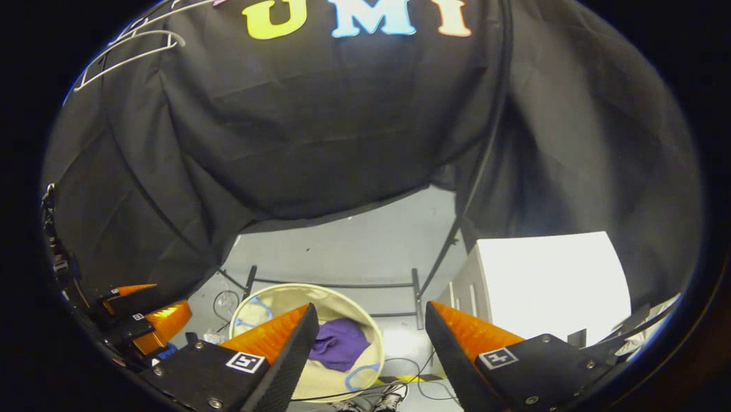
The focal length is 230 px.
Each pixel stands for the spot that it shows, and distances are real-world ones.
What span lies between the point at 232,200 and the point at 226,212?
8.6cm

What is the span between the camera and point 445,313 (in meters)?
0.124

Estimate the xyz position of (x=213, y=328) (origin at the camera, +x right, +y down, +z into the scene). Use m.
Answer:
(-0.719, 0.649, 0.701)

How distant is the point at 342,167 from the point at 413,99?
21.31 inches

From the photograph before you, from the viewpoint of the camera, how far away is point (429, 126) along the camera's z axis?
106.3 cm

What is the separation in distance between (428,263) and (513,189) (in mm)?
585

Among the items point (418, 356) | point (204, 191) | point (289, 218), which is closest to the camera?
point (418, 356)

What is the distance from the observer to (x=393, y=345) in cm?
71.2

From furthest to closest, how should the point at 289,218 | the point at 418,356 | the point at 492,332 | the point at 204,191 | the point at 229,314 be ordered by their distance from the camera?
the point at 289,218 > the point at 204,191 > the point at 229,314 > the point at 418,356 > the point at 492,332

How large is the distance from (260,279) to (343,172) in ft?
2.519

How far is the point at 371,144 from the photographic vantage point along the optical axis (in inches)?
42.85

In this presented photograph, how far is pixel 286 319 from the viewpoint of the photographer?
119mm

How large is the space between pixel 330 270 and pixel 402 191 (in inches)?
27.44

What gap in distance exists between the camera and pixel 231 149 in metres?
0.936

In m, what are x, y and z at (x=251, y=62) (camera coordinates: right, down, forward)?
(-0.514, -0.734, 0.693)

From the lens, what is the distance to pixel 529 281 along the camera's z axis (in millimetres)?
342

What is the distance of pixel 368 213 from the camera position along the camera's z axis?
1.313 metres

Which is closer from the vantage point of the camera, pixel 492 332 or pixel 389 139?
pixel 492 332

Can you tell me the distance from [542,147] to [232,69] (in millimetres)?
1367

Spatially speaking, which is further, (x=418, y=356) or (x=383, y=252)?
(x=383, y=252)

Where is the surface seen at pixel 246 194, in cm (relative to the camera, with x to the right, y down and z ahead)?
(-67.3, -7.4, 111.8)

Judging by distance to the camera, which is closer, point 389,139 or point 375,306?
point 375,306

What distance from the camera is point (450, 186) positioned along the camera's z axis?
142.7 cm
